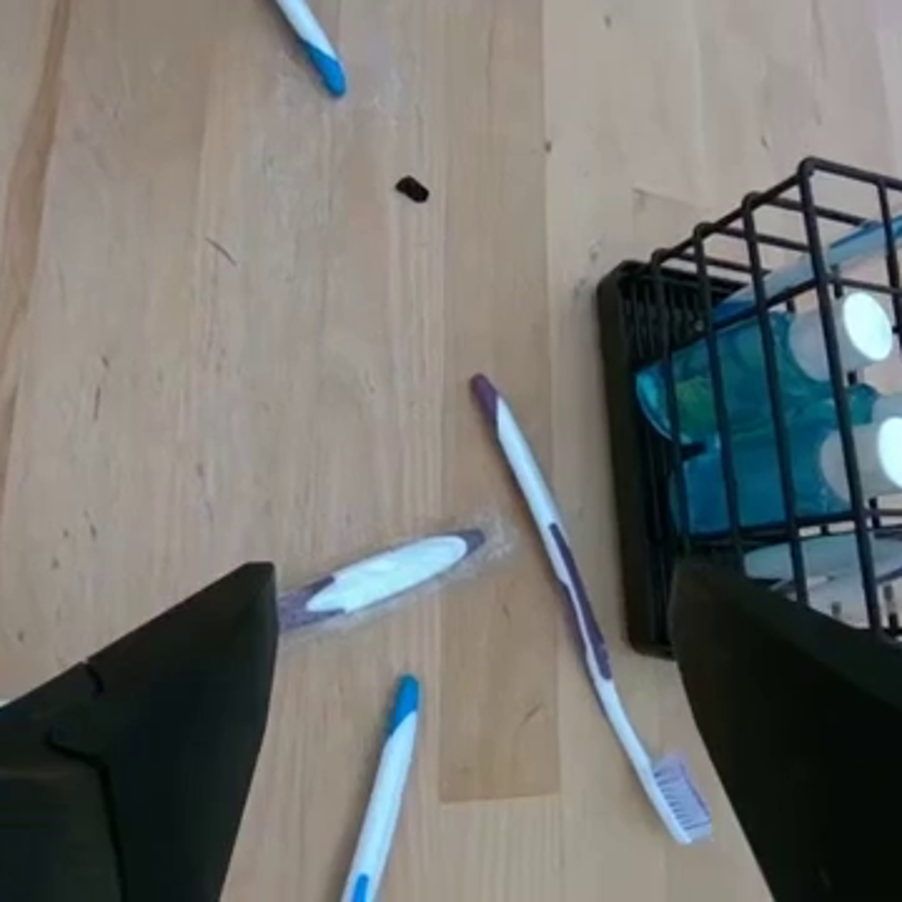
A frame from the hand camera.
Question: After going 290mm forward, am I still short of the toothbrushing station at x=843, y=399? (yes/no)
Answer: no

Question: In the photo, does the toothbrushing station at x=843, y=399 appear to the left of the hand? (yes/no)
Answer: no

